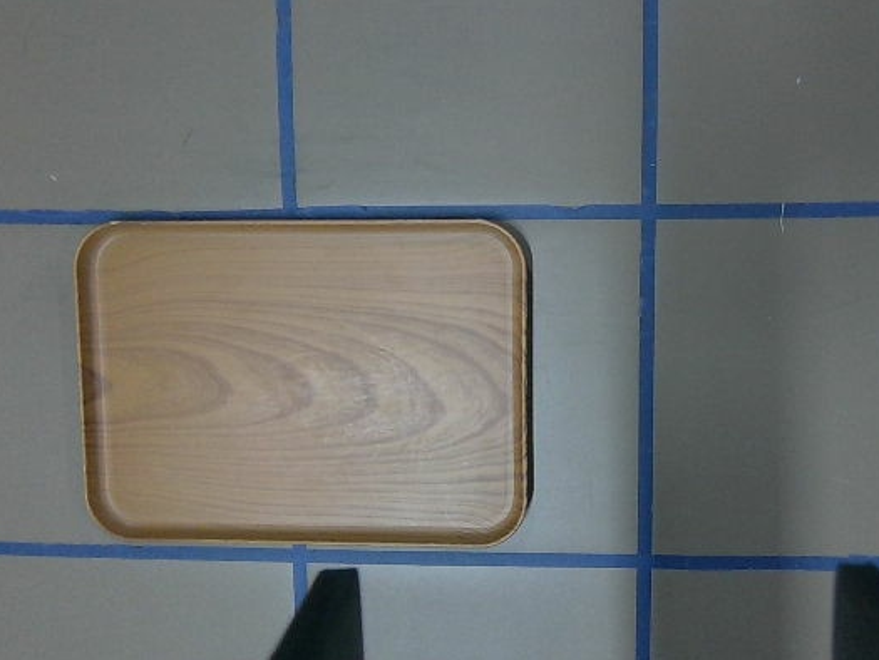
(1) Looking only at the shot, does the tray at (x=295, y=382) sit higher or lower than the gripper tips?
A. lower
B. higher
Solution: B. higher
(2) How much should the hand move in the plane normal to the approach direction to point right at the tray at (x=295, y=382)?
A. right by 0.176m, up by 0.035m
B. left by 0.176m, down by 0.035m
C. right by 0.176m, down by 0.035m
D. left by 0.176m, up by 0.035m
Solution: B. left by 0.176m, down by 0.035m
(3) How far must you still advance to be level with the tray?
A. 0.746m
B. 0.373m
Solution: B. 0.373m
